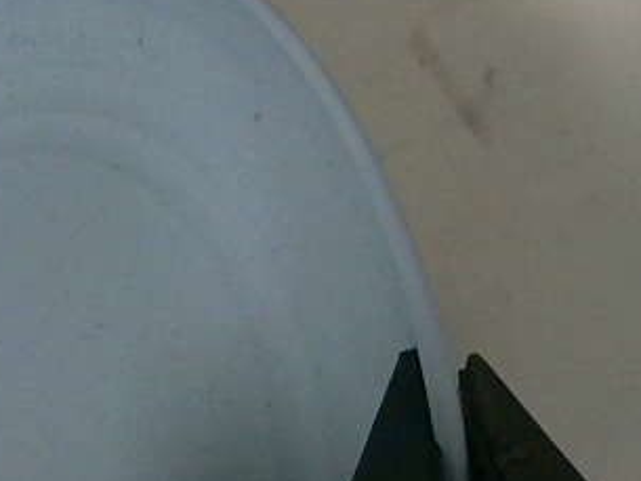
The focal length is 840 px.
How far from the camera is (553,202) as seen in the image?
20.8cm

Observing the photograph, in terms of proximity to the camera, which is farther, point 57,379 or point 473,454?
point 57,379

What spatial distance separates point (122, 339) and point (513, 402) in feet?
0.262

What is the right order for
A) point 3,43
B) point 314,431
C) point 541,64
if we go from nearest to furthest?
1. point 314,431
2. point 3,43
3. point 541,64

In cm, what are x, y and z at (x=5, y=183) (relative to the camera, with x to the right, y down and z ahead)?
(-6.4, -1.2, 17.2)

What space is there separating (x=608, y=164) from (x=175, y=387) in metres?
0.124

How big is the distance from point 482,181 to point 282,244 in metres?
0.100

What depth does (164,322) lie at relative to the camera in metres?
0.142

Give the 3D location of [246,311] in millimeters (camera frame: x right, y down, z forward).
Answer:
(-12, 11, 136)

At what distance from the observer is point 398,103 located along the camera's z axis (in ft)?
0.763

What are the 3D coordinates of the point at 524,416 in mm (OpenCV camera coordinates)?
(20, 17, 84)

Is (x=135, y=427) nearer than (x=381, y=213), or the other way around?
(x=381, y=213)

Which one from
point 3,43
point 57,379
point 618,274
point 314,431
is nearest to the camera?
point 314,431

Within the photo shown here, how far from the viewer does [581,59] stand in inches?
8.45

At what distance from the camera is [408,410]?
3.43 inches

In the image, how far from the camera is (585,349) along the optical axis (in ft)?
0.647

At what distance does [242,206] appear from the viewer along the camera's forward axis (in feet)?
0.451

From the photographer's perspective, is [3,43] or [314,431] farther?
[3,43]

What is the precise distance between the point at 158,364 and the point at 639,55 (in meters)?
0.144

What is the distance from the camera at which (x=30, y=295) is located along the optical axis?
0.159 meters

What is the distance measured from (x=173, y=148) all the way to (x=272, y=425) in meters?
0.052

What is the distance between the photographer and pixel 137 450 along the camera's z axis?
0.454 feet

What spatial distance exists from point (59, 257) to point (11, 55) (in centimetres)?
4.5
